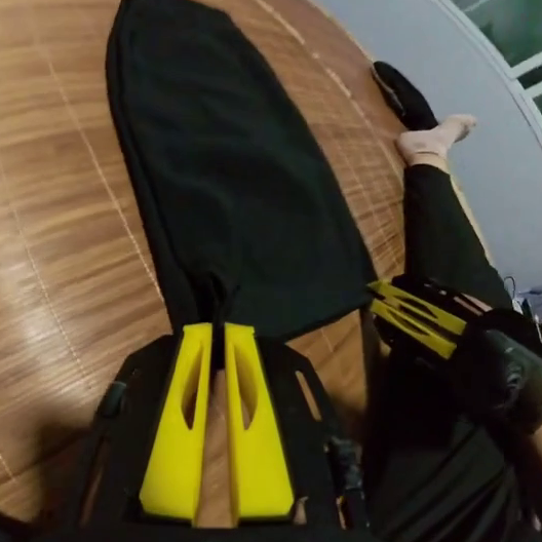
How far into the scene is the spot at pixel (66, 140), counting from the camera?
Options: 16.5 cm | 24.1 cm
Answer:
24.1 cm
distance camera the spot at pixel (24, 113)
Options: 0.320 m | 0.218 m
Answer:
0.218 m
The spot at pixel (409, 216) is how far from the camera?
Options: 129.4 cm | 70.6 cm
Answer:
70.6 cm
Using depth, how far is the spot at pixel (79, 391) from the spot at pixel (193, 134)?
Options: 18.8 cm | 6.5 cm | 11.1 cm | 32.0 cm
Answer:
32.0 cm
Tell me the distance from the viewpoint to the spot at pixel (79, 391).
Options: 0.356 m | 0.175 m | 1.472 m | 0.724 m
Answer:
0.175 m
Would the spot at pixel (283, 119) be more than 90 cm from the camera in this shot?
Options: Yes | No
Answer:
No
